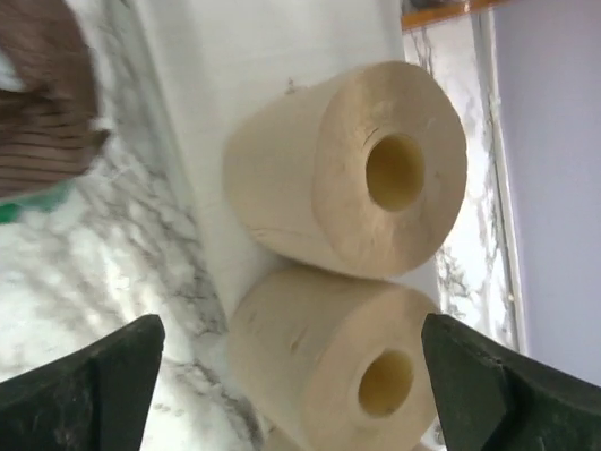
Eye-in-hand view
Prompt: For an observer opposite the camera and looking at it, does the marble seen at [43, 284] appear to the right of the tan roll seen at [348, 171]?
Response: yes

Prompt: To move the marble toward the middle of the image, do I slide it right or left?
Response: right

